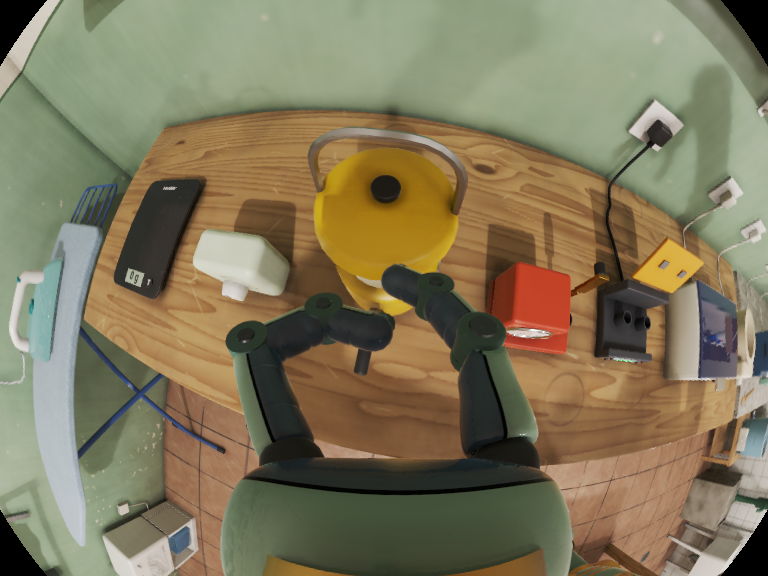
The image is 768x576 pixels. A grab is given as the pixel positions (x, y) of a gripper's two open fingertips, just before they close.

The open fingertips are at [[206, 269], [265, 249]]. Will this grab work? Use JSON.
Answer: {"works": false, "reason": "finger_hits_object"}

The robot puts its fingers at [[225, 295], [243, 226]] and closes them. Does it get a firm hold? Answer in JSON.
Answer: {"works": true}

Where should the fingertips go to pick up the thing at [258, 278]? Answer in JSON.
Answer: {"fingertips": [[229, 293], [249, 230]]}

